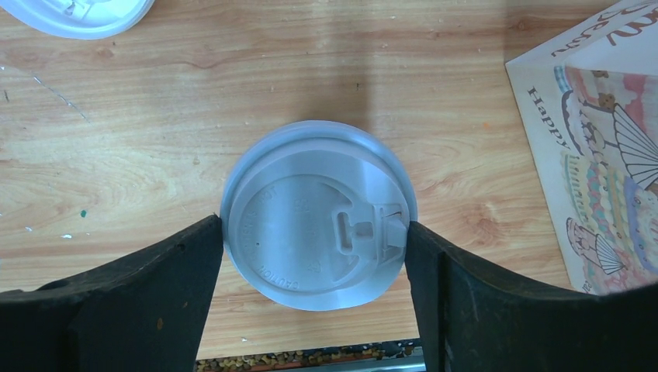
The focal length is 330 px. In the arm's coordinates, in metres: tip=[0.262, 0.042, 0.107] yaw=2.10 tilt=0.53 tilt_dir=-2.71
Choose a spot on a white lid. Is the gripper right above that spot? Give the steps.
White lid: at (318, 212)
Going straight down, the gripper lands at: (312, 224)
Gap right in the image ~ 0.003 m
Gap up in the image ~ 0.011 m
Image right, in the arm's axes = (cos(yaw), sin(yaw)) = (cos(2.10), sin(2.10)) = (-0.505, 0.863)
Image up, in the arm's axes = (-sin(yaw), cos(yaw)) = (-0.863, -0.505)
Move = gap right * image right + gap up * image up = 0.003 * (-0.505, 0.863) + 0.011 * (-0.863, -0.505) = (-0.011, -0.003) m
New position = tip + move = (0.262, 0.042) + (-0.011, -0.003) = (0.251, 0.039) m
Length of the move = sqrt((-0.011)**2 + (-0.003)**2) = 0.011 m
Lined up (within 0.02 m)? 0.011 < 0.02, so yes
